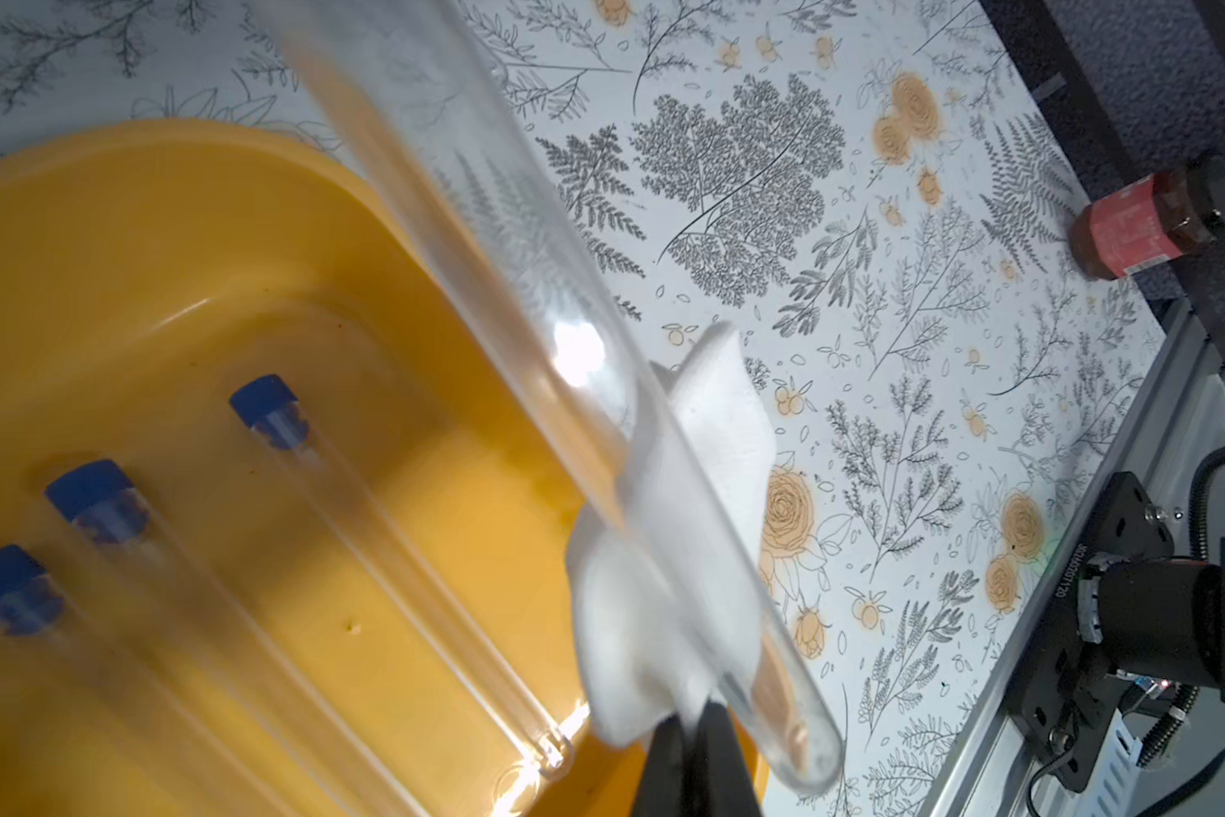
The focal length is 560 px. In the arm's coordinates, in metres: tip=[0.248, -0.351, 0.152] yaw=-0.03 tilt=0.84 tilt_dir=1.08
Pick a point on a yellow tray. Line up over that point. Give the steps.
Yellow tray: pixel (142, 264)
Going straight down, the gripper lands at: (533, 643)
Gap right in the picture ≈ -0.121 m
Gap up in the picture ≈ 0.102 m
Picture right, in the arm's axes = (cos(yaw), sin(yaw)) = (cos(-0.03), sin(-0.03)) = (1.000, -0.030)
Picture up, in the arm's axes = (-sin(yaw), cos(yaw)) = (0.030, 1.000)
Move = gap right · picture right + gap up · picture up = -0.121 · (1.000, -0.030) + 0.102 · (0.030, 1.000) = (-0.118, 0.106) m
New position = tip + move = (0.248, -0.351) + (-0.118, 0.106) = (0.130, -0.245) m
Distance to move = √((-0.118)² + 0.106²) = 0.159 m
Lined up before the move (within 0.02 m)? 0.159 ≥ 0.02, so no
